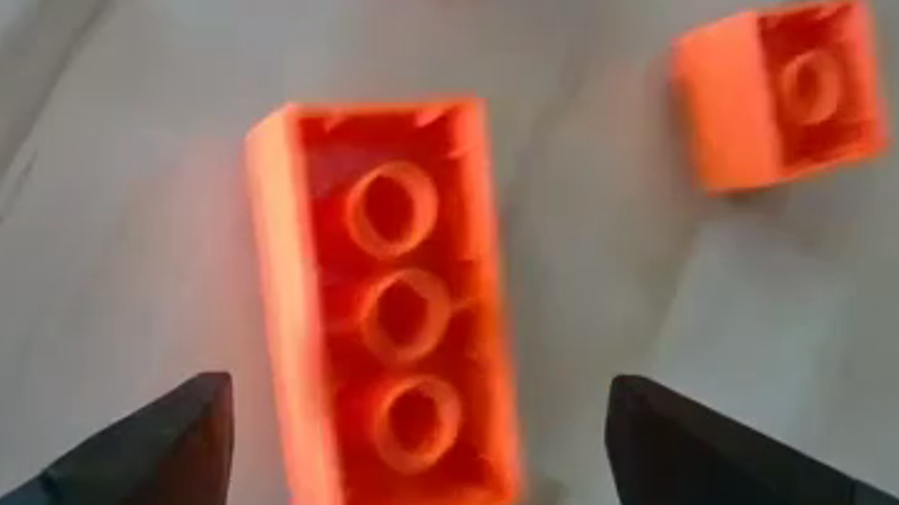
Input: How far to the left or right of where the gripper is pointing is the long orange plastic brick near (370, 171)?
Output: 9 millimetres to the left.
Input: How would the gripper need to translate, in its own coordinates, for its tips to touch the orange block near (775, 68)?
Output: 62 millimetres to the right / 41 millimetres up / 49 millimetres forward.
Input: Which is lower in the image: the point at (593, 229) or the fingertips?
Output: The fingertips.
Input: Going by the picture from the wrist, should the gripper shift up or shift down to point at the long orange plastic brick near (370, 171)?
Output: Up.
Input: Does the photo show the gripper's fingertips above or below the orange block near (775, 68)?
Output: Below.
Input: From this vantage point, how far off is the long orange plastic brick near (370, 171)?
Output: 114 millimetres.
